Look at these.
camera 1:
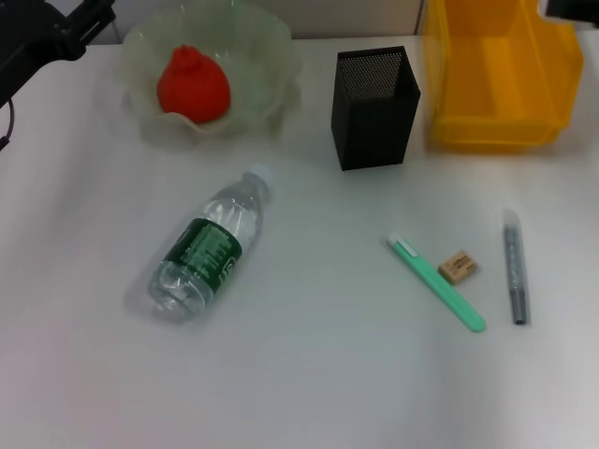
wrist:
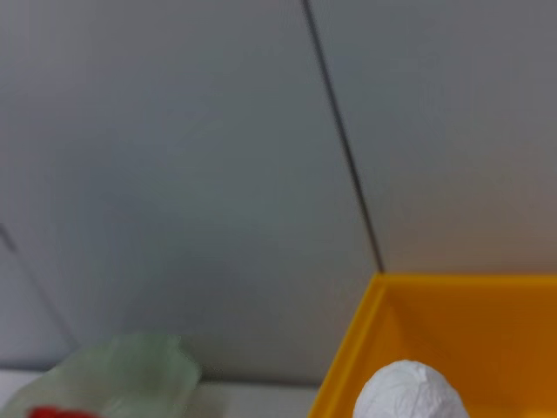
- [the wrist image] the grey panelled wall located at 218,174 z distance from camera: 41.6 cm
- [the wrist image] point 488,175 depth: 34.7 cm
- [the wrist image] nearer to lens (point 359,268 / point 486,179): point 486,179
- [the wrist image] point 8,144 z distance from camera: 47.2 cm
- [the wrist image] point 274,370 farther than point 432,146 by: 16.3 cm
